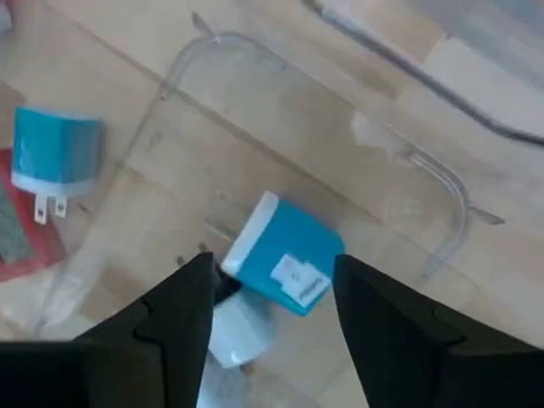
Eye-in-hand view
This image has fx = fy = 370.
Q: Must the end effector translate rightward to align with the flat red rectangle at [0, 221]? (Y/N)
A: N
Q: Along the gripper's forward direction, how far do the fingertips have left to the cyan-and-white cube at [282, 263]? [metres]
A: 0.02 m
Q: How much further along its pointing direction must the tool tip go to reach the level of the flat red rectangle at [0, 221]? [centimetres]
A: 7 cm
